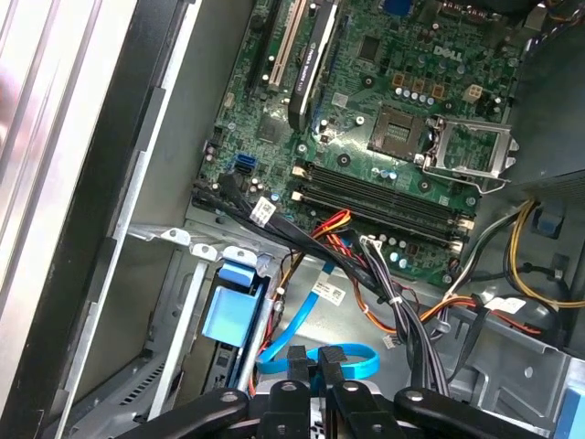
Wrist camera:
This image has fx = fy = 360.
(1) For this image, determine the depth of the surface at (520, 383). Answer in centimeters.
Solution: 20.1 centimeters
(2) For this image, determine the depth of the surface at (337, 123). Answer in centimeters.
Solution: 32.5 centimeters
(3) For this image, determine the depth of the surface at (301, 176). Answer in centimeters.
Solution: 31.0 centimeters
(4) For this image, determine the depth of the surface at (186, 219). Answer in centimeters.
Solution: 33.6 centimeters
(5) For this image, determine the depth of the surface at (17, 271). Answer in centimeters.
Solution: 34.6 centimeters
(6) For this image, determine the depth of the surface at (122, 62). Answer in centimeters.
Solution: 16.8 centimeters
